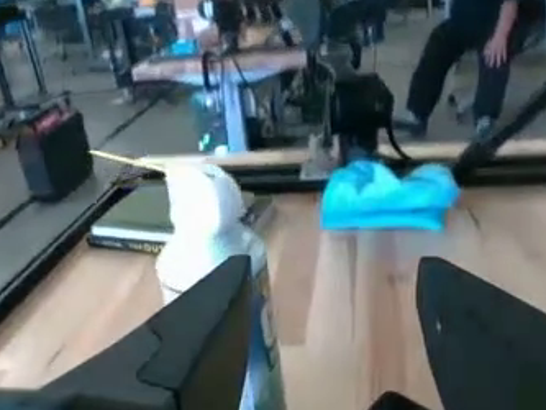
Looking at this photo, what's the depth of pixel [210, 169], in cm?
29.9
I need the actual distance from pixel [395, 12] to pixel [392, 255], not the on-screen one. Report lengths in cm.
26.6
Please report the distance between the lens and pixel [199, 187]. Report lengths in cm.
29.6
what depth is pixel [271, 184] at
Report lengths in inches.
31.2
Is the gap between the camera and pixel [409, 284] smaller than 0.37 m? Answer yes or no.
no
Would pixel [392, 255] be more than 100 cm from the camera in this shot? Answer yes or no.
no
